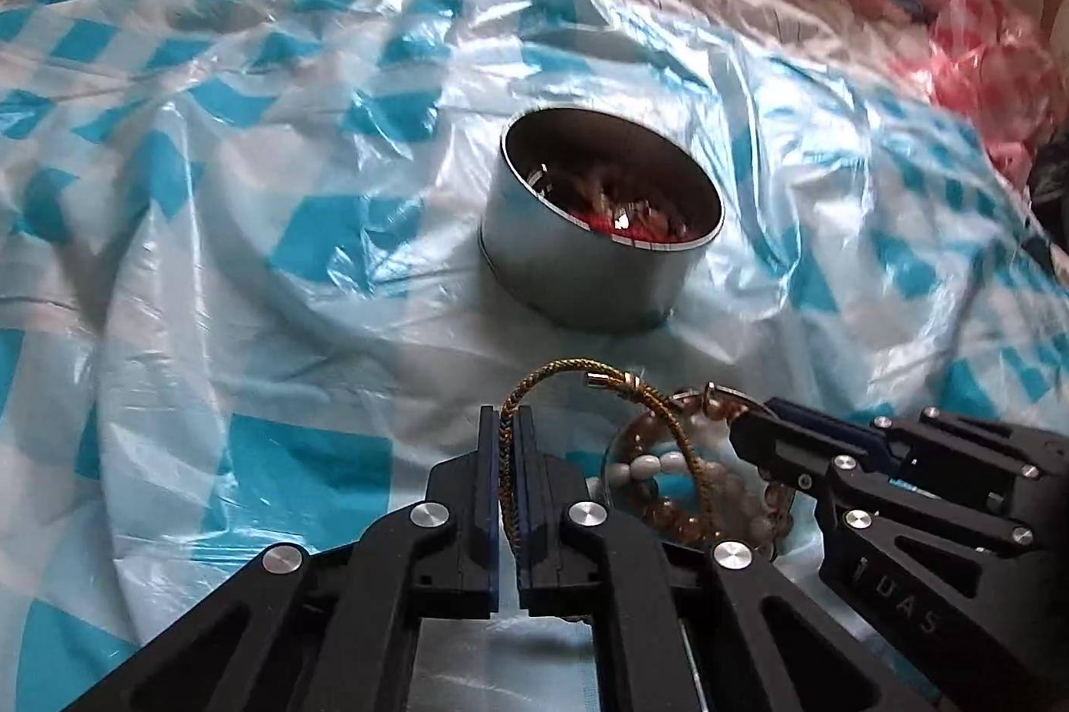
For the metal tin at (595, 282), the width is 83 mm.
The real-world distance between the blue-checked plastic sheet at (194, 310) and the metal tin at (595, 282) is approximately 144 mm.
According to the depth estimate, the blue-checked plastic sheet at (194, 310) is 142 mm from the camera.
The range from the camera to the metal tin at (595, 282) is 167 mm.
